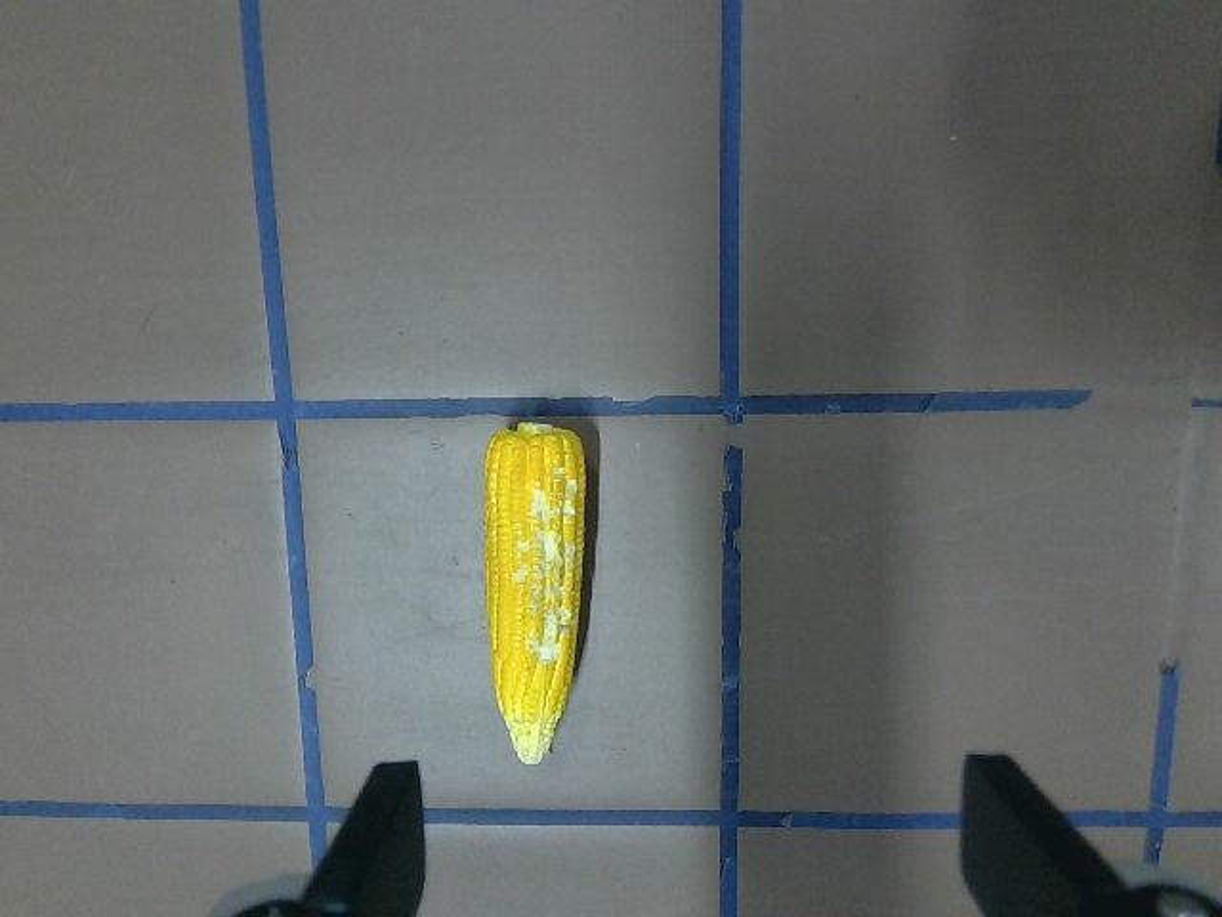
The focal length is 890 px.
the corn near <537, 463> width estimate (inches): 1.8
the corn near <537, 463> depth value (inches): 17.0
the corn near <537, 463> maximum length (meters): 0.182
